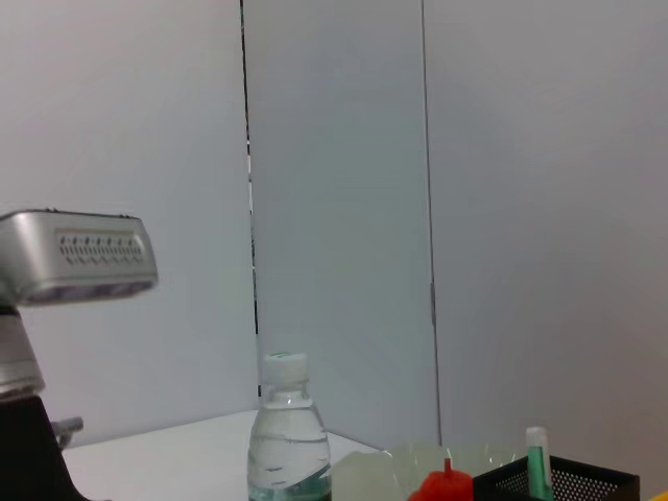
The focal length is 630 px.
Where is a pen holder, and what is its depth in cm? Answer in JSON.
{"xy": [569, 483], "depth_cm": 42.1}
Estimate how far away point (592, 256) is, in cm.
55.7
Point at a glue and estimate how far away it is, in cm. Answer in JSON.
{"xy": [535, 456], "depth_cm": 42.0}
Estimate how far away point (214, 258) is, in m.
1.00
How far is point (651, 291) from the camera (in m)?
0.52
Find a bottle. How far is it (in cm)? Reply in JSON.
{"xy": [283, 438], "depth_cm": 45.2}
